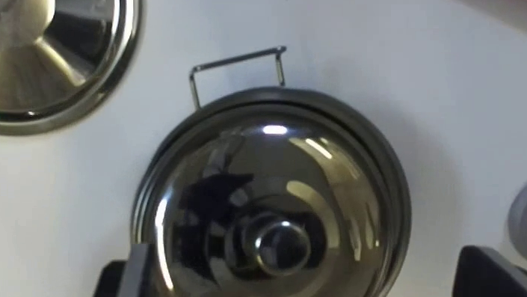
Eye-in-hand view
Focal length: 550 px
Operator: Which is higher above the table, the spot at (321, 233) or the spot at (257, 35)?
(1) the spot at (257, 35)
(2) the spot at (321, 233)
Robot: 2
